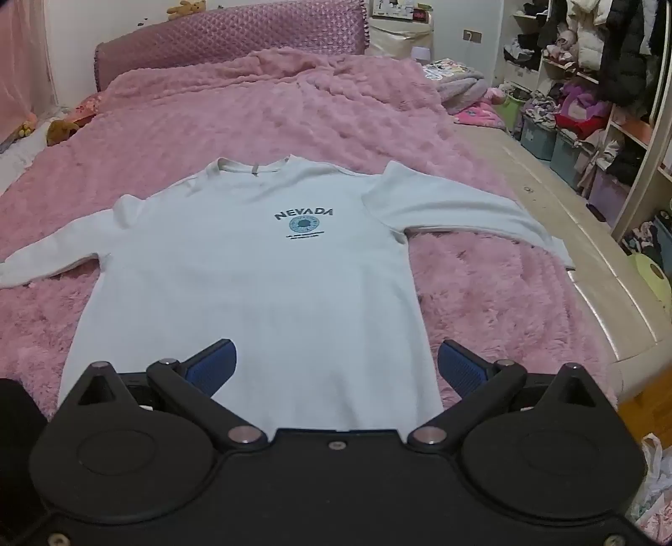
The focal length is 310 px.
How far off is the spot at (473, 334) from the spot at (513, 343)?
1: 0.013 meters
2: 0.027 meters
3: 0.111 meters
4: 0.054 meters
Answer:
4
Camera distance of the spot at (473, 334)?
1: 0.205 meters
2: 0.326 meters
Answer:
2
how far between the spot at (256, 181) and the spot at (576, 183)
1: 1.069 meters
2: 1.847 meters
3: 3.190 meters
Answer:
2
